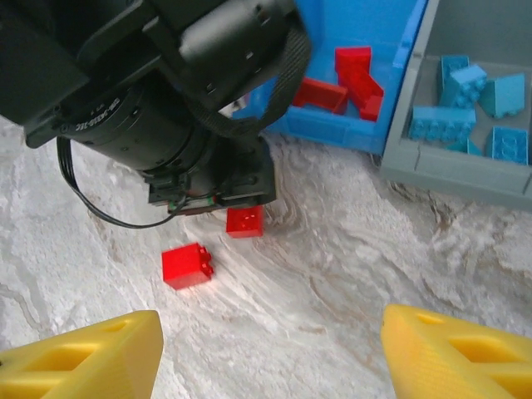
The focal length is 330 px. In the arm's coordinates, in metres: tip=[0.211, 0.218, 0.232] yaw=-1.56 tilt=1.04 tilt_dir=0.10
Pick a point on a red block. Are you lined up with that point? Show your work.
Red block: at (187, 268)
Spot straight below the gripper: (315, 383)
Offset right in the picture ≈ -0.111 m
Offset up in the picture ≈ 0.098 m
Picture right, in the arm's axes = (cos(yaw), sin(yaw)) = (cos(-1.56), sin(-1.56)) = (0.011, -1.000)
Picture up, in the arm's axes = (-sin(yaw), cos(yaw)) = (1.000, 0.011)
Move = offset right × picture right + offset up × picture up = -0.111 × (0.011, -1.000) + 0.098 × (1.000, 0.011) = (0.097, 0.112) m
Goal = tip + move = (0.211, 0.218) + (0.097, 0.112) = (0.308, 0.330) m
Length of the move = √(0.097² + 0.112²) = 0.148 m
Lined up (within 0.02 m)? 0.148 ≥ 0.02, so no
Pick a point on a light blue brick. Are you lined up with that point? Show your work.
Light blue brick: at (464, 85)
Spot straight below the gripper: (315, 383)
Offset right in the picture ≈ 0.183 m
Offset up in the picture ≈ 0.256 m
Picture right, in the arm's axes = (cos(yaw), sin(yaw)) = (cos(-1.56), sin(-1.56)) = (0.011, -1.000)
Picture up, in the arm's axes = (-sin(yaw), cos(yaw)) = (1.000, 0.011)
Move = offset right × picture right + offset up × picture up = 0.183 × (0.011, -1.000) + 0.256 × (1.000, 0.011) = (0.258, -0.180) m
Goal = tip + move = (0.211, 0.218) + (0.258, -0.180) = (0.469, 0.038) m
Length of the move = √(0.258² + (-0.180)²) = 0.315 m
Lined up (within 0.02 m)? 0.315 ≥ 0.02, so no
